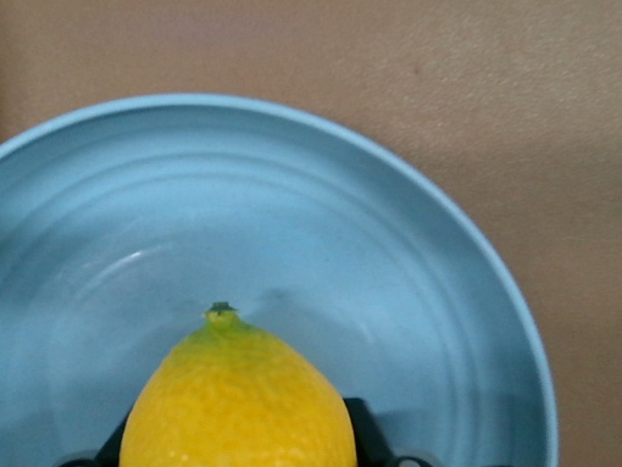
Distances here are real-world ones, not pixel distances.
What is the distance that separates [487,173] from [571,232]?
0.03m

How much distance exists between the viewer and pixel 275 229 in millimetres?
132

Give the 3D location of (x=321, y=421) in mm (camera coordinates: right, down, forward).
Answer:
(2, 40, 101)

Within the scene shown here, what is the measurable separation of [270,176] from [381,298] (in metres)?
0.05

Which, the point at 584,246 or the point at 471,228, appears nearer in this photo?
the point at 471,228

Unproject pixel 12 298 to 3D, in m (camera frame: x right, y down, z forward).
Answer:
(-0.086, 0.019, 0.130)

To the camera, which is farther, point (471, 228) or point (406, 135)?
point (406, 135)

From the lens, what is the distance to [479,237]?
4.65 inches

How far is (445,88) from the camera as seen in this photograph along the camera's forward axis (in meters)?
0.14

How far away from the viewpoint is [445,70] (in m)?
0.14

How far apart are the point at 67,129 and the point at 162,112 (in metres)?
0.03

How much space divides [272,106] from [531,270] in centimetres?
9.3

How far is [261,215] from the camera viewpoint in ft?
0.43

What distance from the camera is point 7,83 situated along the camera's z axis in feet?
0.45

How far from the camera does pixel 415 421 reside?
138mm

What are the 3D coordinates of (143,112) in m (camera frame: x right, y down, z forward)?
(-0.042, -0.030, 0.117)

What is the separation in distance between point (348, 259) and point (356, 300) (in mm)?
12

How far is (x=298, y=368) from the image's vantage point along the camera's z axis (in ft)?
0.35

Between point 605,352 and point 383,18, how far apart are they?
0.12 metres

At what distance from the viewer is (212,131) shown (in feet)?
0.40
